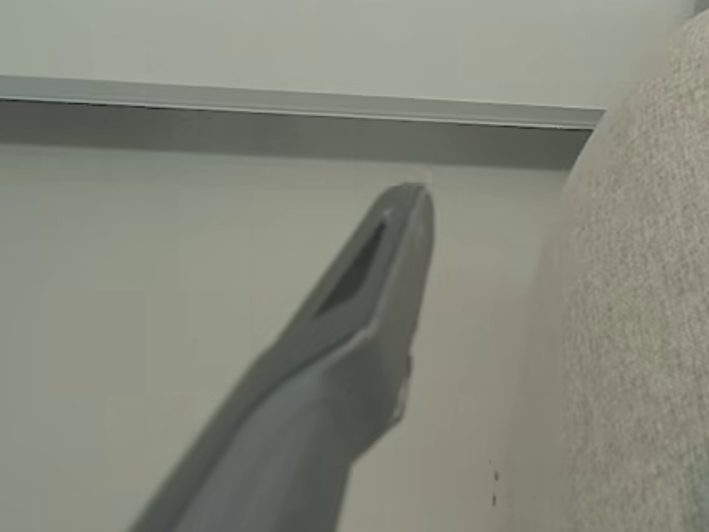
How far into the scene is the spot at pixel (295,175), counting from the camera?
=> 0.632 m
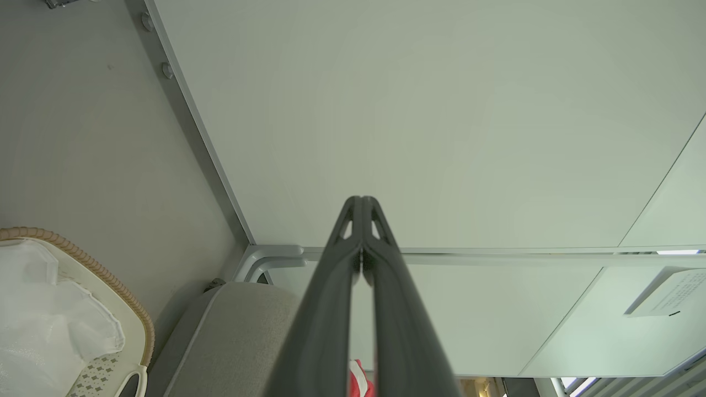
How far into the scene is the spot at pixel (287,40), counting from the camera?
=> 0.506 m
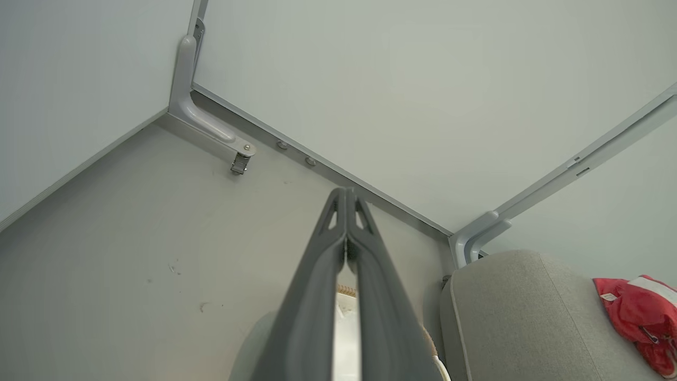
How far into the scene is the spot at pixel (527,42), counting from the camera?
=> 0.499 m
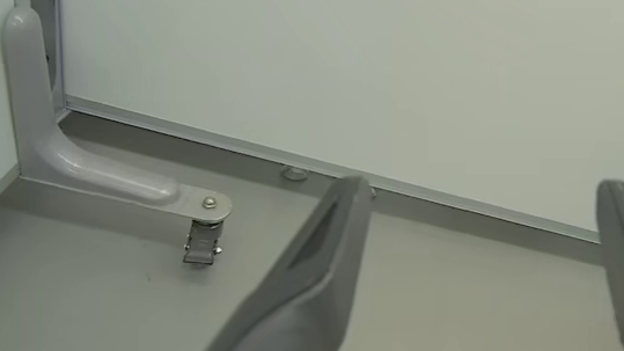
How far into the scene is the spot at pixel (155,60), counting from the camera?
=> 0.735 m
